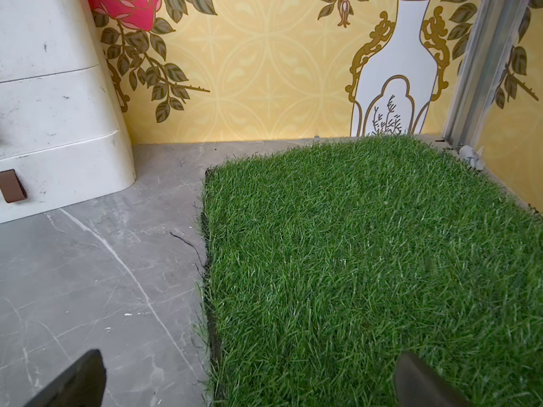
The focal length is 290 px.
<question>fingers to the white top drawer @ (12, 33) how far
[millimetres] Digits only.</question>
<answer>386</answer>
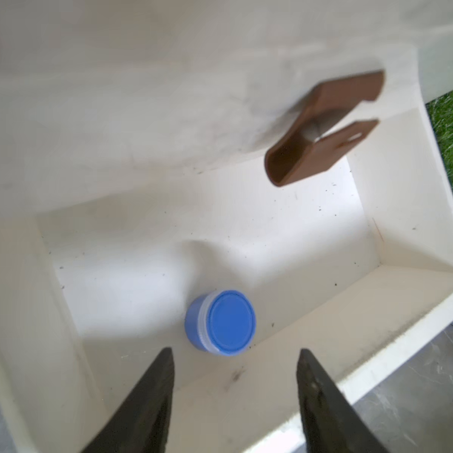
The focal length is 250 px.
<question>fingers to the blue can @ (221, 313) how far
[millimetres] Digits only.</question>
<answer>49</answer>
